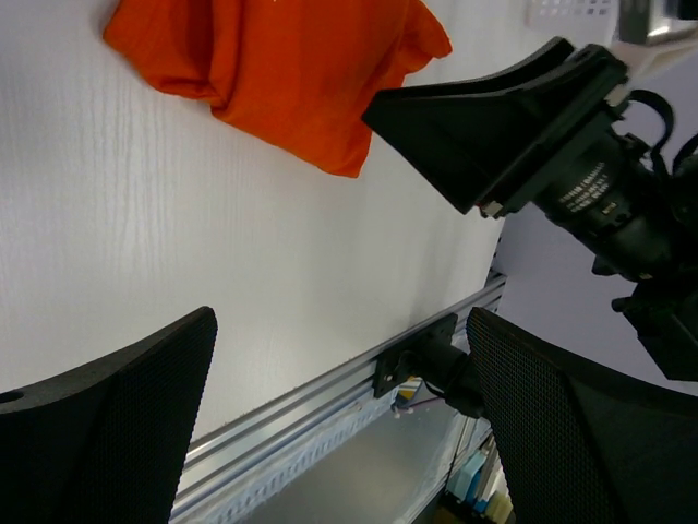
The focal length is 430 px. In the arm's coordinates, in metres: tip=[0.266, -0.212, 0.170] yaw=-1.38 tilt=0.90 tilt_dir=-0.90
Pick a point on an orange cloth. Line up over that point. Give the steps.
Orange cloth: at (289, 71)
Where the gripper would land: (132, 204)
Error right in the picture ≈ 0.099 m
Error up in the picture ≈ 0.065 m
Picture right, in the arm's axes = (cos(yaw), sin(yaw)) = (cos(-1.38), sin(-1.38)) = (0.190, -0.982)
Picture up, in the arm's axes = (-sin(yaw), cos(yaw)) = (0.982, 0.190)
Move = error right × picture right + error up × picture up = 0.099 × (0.190, -0.982) + 0.065 × (0.982, 0.190) = (0.083, -0.085) m
Goal = tip + move = (0.266, -0.212) + (0.083, -0.085) = (0.349, -0.297) m
Length of the move = √(0.083² + (-0.085)²) = 0.119 m
Lined up already (within 0.02 m)? 0.119 ≥ 0.02, so no
